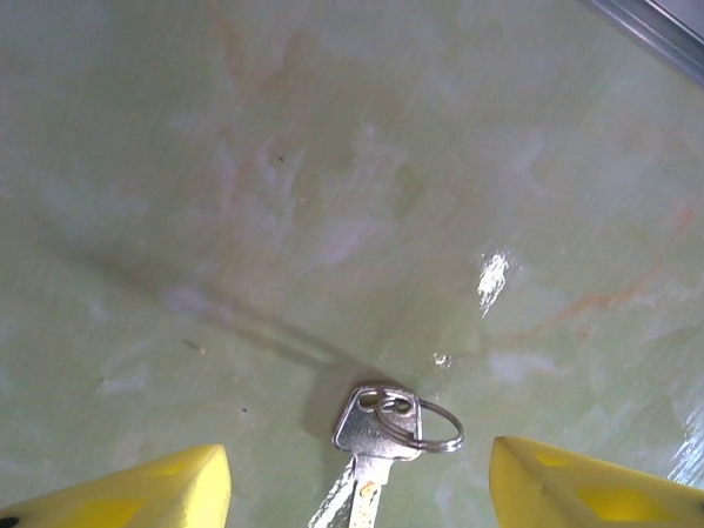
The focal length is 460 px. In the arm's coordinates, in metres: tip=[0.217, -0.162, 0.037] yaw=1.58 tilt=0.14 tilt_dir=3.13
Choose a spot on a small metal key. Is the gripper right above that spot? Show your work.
Small metal key: pixel (360, 435)
Spot straight below the gripper: (358, 389)
Offset right in the image ≈ 0.000 m
Offset up in the image ≈ -0.015 m
Image right, in the arm's axes = (cos(yaw), sin(yaw)) = (cos(1.58), sin(1.58)) = (-0.009, 1.000)
Image up, in the arm's axes = (-sin(yaw), cos(yaw)) = (-1.000, -0.009)
Move = offset right * image right + offset up * image up = 0.000 * (-0.009, 1.000) + (-0.015) * (-1.000, -0.009) = (0.015, 0.000) m
New position = tip + move = (0.217, -0.162) + (0.015, 0.000) = (0.232, -0.162) m
Length of the move = sqrt(0.015^2 + 0.000^2) = 0.015 m
Lined up (within 0.02 m)? 0.015 < 0.02, so yes
